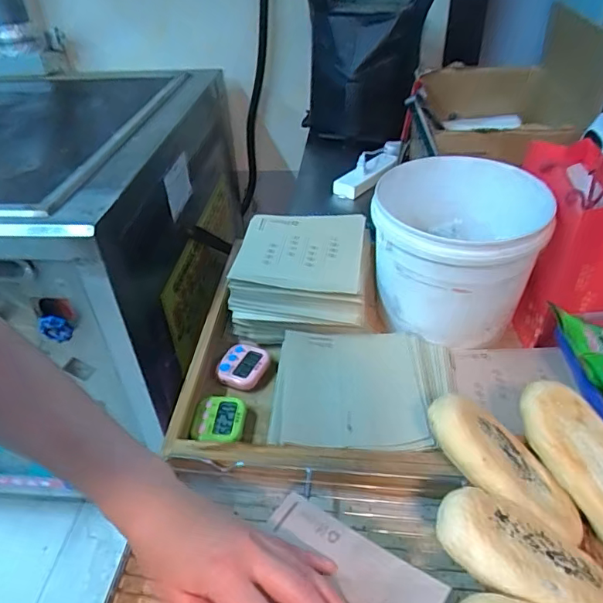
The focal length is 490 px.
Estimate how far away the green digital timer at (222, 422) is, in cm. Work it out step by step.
Edge pixels: (193, 419), (245, 419)
Real size ≈ 6.1 cm
Size in pixels = 245 − 193 = 52 px
Distance = focal length × real size / size in pixels = 490 × 6.1 / 52 = 57.5 cm
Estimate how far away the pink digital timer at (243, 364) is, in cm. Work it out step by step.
Edge pixels: (255, 346), (229, 387)
Real size ≈ 6.3 cm
Size in pixels = √((255 − 229)² + (387 − 346)²) = 49 px
Distance = focal length × real size / size in pixels = 490 × 6.3 / 49 = 63.0 cm
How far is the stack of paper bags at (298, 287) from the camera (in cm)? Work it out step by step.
Edge pixels: (227, 279), (366, 279)
Real size ≈ 20.0 cm
Size in pixels = 366 − 227 = 139 px
Distance = focal length × real size / size in pixels = 490 × 20.0 / 139 = 70.5 cm
